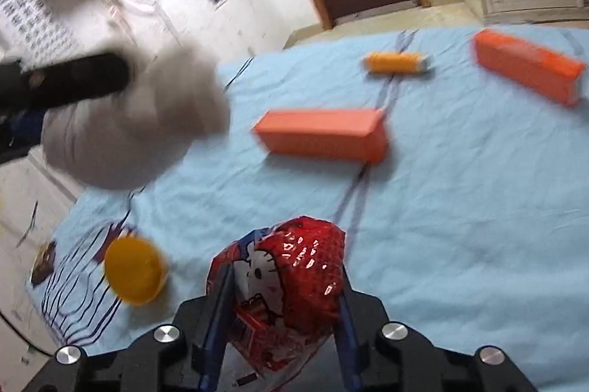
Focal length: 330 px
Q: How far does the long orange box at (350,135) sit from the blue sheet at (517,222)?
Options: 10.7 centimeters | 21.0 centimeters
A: 10.7 centimeters
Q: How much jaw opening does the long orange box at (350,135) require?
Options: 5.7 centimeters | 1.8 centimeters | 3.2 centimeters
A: 3.2 centimeters
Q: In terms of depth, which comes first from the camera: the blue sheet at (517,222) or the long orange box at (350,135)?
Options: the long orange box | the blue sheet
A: the blue sheet
